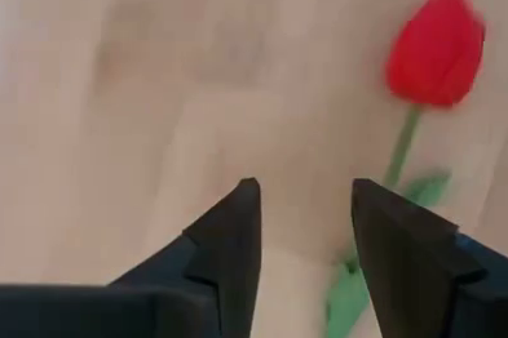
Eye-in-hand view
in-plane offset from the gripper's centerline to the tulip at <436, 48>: 6cm to the right; 3cm up
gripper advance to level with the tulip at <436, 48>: 8cm
